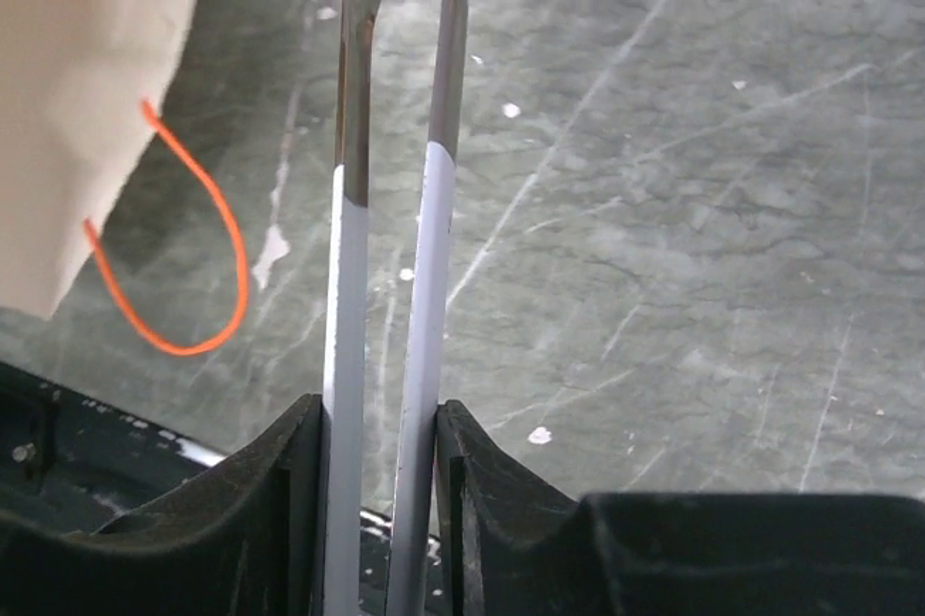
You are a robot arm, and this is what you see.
The z-distance from the camera to the paper bag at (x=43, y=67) is 342 mm.
The horizontal offset in the image from the tool tip to the paper bag is 200 mm left.
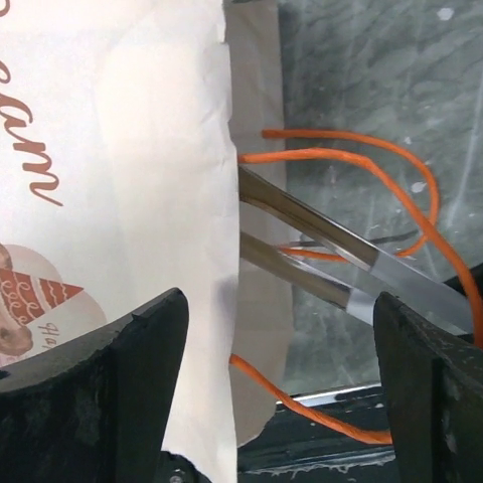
The z-distance from the camera to the tall cream paper bag at (x=56, y=200) is 171 mm.
The horizontal offset in the image from the tool tip to the tall cream paper bag at (x=56, y=200) is 89 mm left.
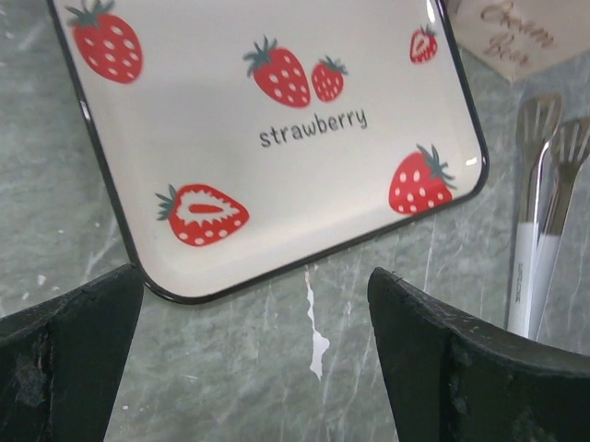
The z-distance from the camera to the tall cream paper bag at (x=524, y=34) is 385 mm.
The horizontal offset in the image from the tool tip to the tall cream paper bag is 253 mm right.
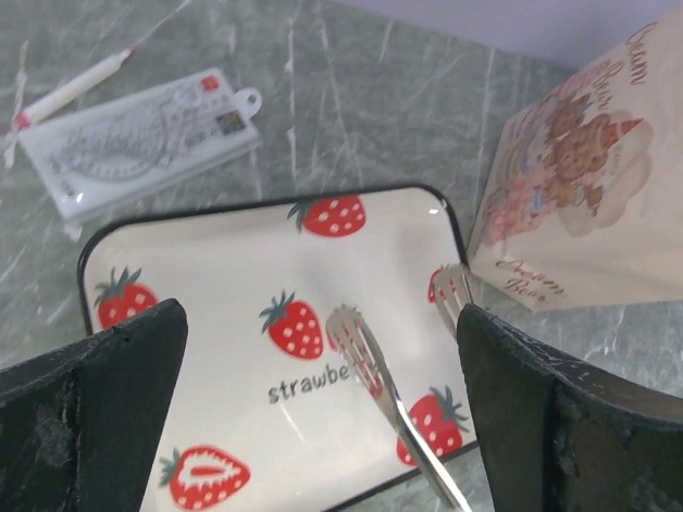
The z-distance from the camera to the tall cream paper bag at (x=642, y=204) is 339 mm.
The horizontal offset in the image from the tool tip to the strawberry tray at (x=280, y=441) is 42 mm left.
